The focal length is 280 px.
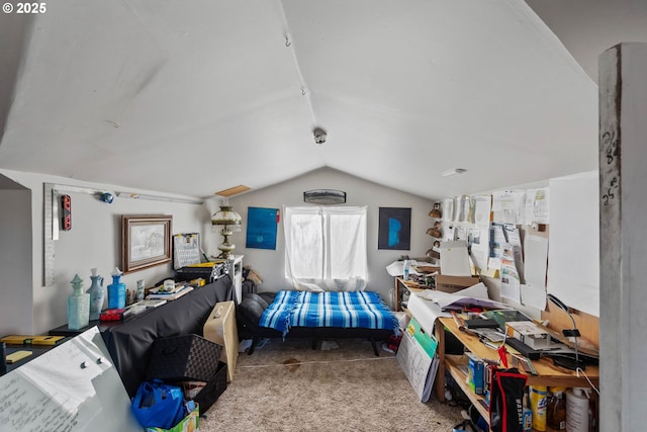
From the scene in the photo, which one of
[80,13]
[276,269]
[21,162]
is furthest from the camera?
[276,269]

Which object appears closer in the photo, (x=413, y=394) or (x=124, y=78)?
(x=124, y=78)

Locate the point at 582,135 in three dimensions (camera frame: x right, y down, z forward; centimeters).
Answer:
(108, -34, 117)

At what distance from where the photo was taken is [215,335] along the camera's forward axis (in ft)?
7.85

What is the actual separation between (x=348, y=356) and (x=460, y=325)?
1363mm

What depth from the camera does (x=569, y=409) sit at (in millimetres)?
1353

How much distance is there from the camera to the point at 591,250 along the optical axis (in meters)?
1.53

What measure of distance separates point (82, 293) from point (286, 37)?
1.84 m

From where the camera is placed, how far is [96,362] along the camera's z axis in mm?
1546

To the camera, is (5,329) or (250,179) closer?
(5,329)

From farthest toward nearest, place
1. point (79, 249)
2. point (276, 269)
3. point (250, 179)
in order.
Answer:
point (276, 269), point (250, 179), point (79, 249)

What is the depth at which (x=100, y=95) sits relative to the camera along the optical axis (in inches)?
41.6

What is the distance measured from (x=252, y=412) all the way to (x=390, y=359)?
1422 mm

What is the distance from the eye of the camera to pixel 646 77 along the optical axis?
1.46 ft

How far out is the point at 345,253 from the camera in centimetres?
419

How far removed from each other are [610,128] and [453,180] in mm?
2267

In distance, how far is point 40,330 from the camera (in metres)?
1.57

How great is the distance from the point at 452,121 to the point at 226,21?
1119 millimetres

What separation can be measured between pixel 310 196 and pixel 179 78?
2996mm

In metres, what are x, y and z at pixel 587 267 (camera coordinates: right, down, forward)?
(1.46, 0.29, 1.56)

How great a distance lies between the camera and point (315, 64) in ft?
4.38

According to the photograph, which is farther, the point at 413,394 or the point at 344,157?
the point at 344,157

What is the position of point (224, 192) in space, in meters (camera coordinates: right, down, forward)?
(-1.28, -0.30, 3.67)
